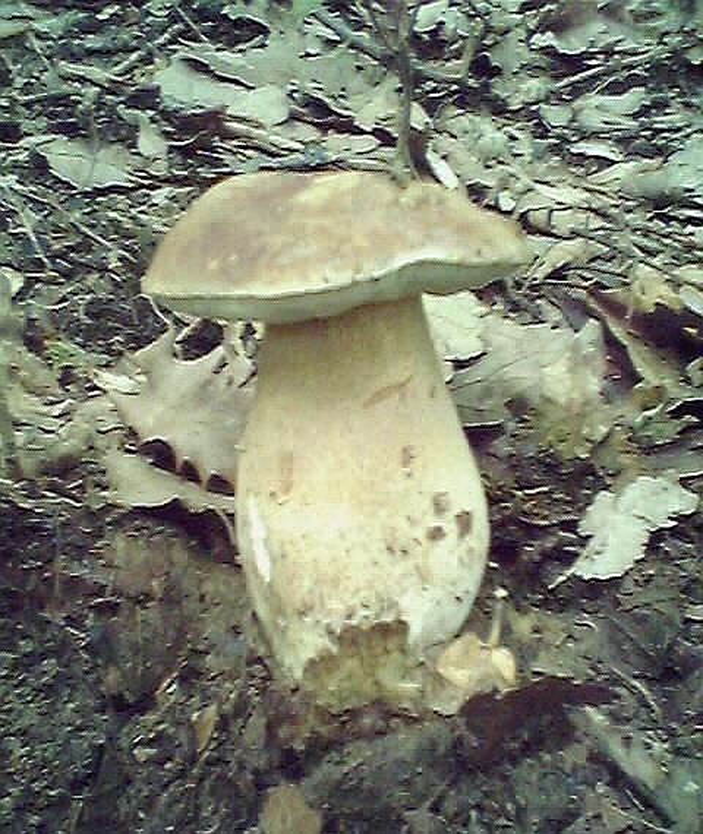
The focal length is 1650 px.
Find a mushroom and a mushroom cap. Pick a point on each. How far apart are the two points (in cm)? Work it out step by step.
Mushroom: pixel (346, 414), depth ≈ 47.7 cm
Mushroom cap: pixel (327, 248), depth ≈ 42.9 cm
Gap across the image ≈ 4.4 cm
Depth gap = 47.7 − 42.9 = 4.8 cm
Total distance = √(gap across the image² + depth gap²) = √(4.4² + 4.8²) = 6.5 cm
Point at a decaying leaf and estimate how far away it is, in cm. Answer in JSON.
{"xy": [539, 381], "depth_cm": 58.2}
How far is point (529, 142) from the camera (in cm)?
77.5
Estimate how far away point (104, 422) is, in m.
0.62
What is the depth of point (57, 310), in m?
0.72
